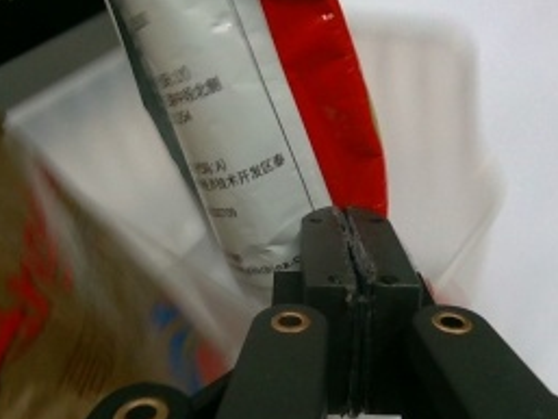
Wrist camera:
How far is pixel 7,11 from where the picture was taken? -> Its depth is about 1465 mm.
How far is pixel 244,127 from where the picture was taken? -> Its depth is about 99 mm.
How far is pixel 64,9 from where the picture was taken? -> Its depth is about 1557 mm.
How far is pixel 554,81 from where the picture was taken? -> Its depth is about 260 mm.
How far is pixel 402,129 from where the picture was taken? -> Its depth is about 263 mm.
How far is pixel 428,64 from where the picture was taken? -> Its depth is about 306 mm.
